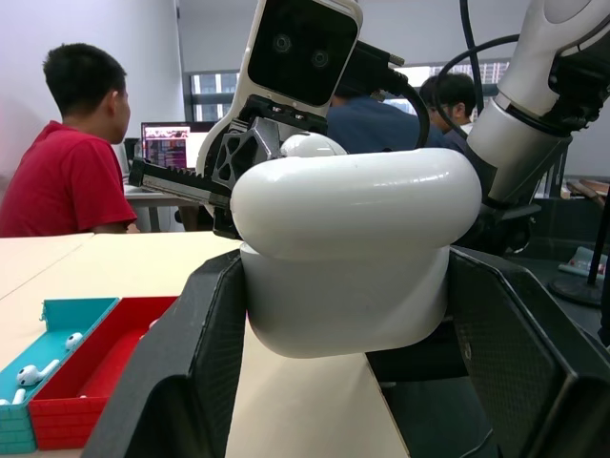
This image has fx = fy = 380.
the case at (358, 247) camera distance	8 centimetres
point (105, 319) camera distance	33 centimetres
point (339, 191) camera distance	7 centimetres
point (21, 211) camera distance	90 centimetres
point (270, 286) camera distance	9 centimetres
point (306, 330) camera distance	9 centimetres
